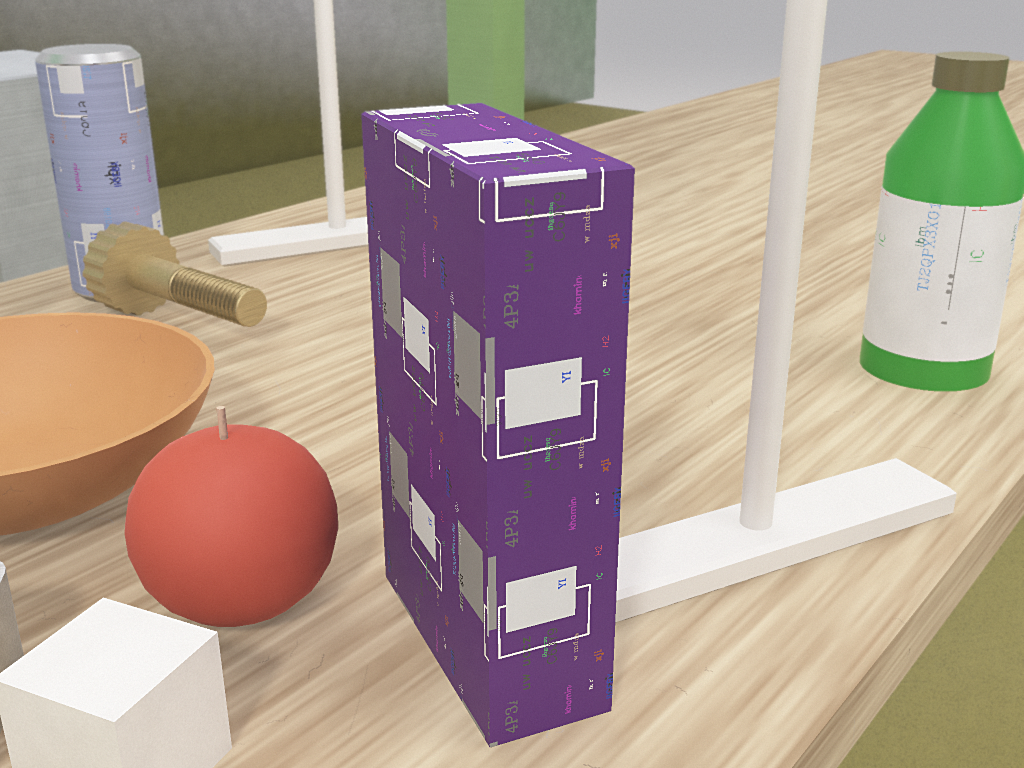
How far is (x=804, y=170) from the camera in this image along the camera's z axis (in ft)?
1.102

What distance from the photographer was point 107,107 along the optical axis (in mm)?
590

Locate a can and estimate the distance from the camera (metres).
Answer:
[97, 144], 0.594 metres

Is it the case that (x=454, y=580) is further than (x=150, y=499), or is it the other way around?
(x=150, y=499)

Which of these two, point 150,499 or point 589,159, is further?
point 150,499

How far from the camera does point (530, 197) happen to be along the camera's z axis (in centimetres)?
24.8

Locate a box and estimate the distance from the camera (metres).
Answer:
(501, 402), 0.264 metres

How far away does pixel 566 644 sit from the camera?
30.0 centimetres

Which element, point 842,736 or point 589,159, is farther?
point 842,736

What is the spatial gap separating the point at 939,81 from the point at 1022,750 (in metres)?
1.162

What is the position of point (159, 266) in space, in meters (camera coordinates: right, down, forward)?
(-0.182, -0.061, 0.586)

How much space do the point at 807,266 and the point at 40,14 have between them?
3477mm

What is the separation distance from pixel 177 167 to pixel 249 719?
4.009 metres

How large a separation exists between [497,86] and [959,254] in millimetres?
1806

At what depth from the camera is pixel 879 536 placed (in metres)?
0.400

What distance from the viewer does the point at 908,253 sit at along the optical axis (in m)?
0.504

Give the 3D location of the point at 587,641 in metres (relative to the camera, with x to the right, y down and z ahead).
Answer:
(0.020, 0.069, 0.303)

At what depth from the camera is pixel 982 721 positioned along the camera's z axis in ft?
4.732

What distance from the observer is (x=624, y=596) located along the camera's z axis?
0.351 meters
